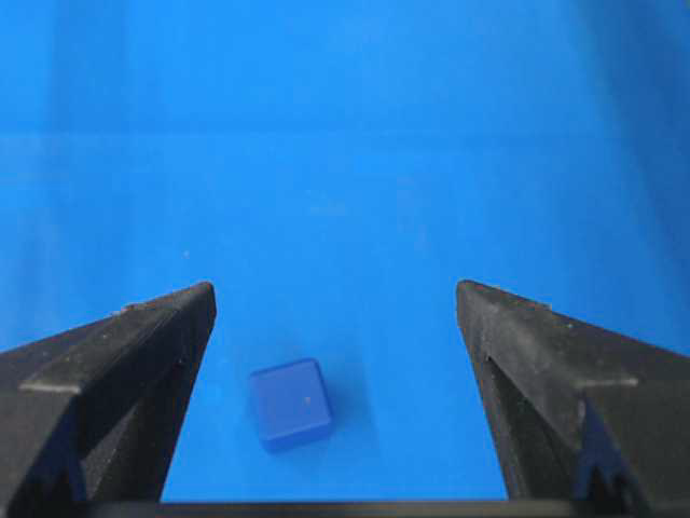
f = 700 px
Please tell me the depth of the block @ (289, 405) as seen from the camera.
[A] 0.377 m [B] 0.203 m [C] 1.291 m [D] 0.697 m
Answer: [A] 0.377 m
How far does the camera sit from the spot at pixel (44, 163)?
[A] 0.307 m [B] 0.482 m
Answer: [B] 0.482 m
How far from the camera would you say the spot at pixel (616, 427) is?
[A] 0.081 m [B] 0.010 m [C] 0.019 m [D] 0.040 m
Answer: [A] 0.081 m
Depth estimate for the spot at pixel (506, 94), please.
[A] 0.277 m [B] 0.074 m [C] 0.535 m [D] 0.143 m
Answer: [C] 0.535 m
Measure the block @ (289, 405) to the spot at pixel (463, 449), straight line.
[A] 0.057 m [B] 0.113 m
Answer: [B] 0.113 m
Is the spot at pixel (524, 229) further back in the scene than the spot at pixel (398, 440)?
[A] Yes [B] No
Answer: [A] Yes
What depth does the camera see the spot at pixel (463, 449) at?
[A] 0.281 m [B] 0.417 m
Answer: [B] 0.417 m
